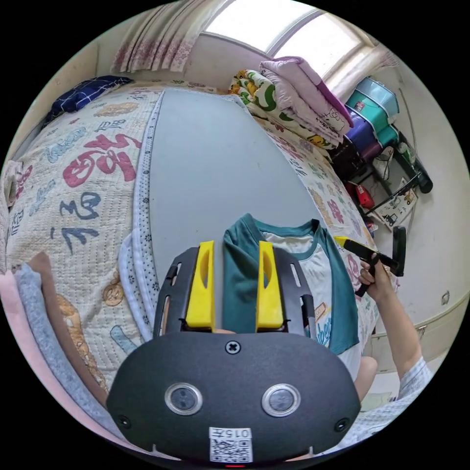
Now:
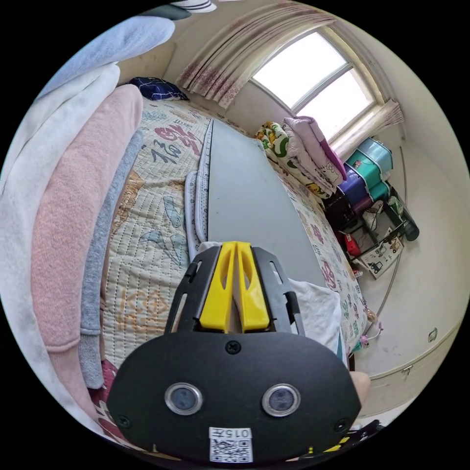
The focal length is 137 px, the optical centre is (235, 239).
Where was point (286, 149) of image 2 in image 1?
[274, 99]
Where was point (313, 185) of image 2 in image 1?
[315, 138]
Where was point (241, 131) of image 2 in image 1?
[209, 90]
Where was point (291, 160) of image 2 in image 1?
[283, 112]
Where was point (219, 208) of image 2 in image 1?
hidden
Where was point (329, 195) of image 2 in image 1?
[335, 145]
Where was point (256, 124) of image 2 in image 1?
[226, 76]
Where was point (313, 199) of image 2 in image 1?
[318, 154]
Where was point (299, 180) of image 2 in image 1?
[298, 134]
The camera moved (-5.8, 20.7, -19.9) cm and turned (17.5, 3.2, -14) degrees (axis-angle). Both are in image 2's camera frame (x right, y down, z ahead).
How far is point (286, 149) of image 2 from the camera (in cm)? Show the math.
Match in image 1: (274, 99)
Lens distortion: too large to triangulate
Depth by eye ≈ 101.4 cm
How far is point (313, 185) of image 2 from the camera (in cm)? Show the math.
Match in image 1: (315, 138)
Lens distortion: too large to triangulate
Depth by eye ≈ 131.4 cm
